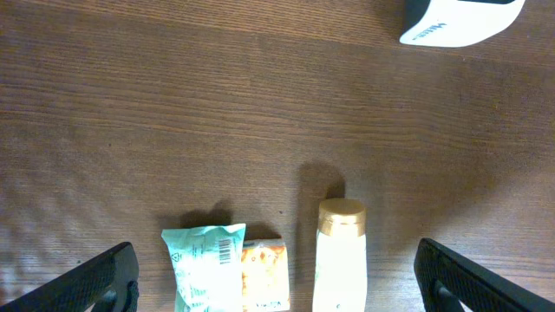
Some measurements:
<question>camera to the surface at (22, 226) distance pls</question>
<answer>27.5 centimeters</answer>
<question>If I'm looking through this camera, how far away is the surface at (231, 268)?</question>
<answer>27.5 centimeters</answer>
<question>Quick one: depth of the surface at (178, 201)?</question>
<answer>29.3 centimeters</answer>
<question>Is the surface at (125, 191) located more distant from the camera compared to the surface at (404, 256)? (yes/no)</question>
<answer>no</answer>
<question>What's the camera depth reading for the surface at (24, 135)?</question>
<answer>26.3 centimeters</answer>
